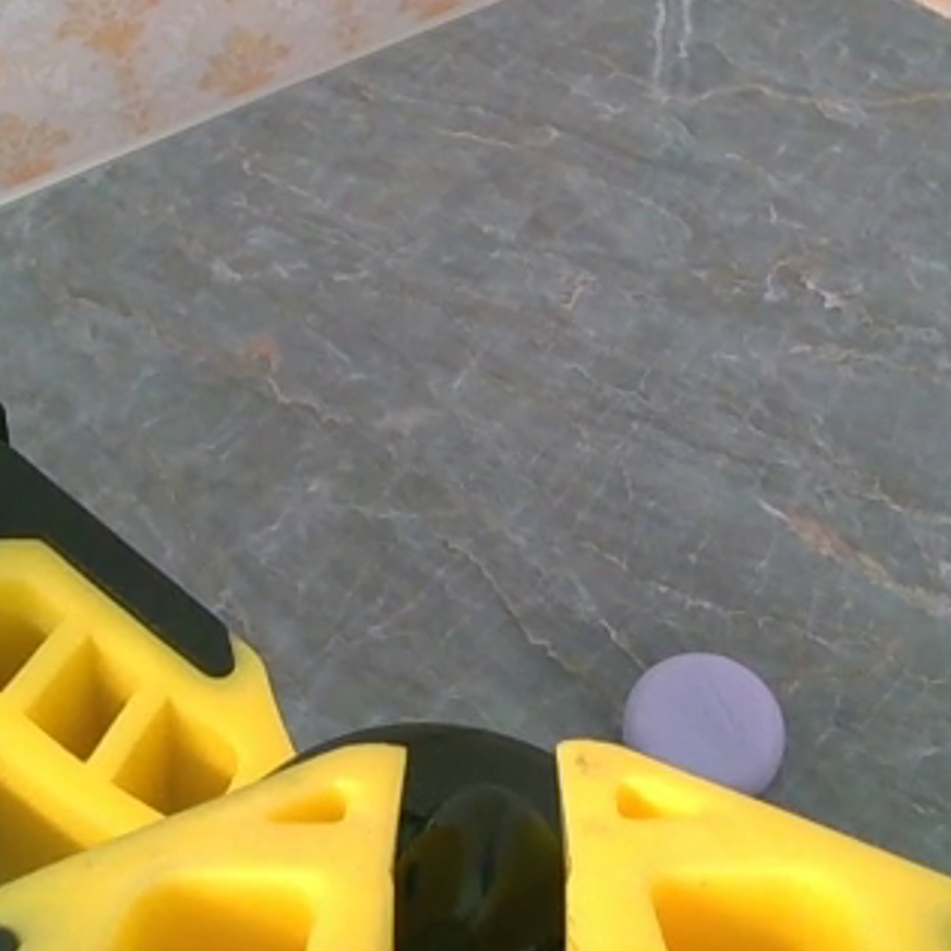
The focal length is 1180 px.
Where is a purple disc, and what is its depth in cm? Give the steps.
Location: (705, 714)
Endpoints: (636, 686), (784, 745)
Size in pixels = √((784 - 636)² + (745 - 686)²) = 159 px
True size ≈ 4.7 cm
Depth = focal length × true size / size in pixels = 1180 × 4.7 / 159 = 34.9 cm
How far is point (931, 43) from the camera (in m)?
0.643
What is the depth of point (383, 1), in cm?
75.3
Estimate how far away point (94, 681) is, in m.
0.124
